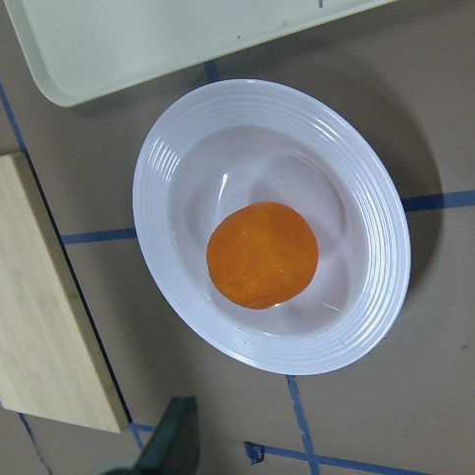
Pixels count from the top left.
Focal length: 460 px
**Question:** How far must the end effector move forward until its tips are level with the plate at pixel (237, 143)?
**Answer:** ~17.5 cm

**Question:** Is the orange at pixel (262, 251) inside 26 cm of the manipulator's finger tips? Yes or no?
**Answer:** yes

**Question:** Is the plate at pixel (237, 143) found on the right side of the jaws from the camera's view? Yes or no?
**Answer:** no

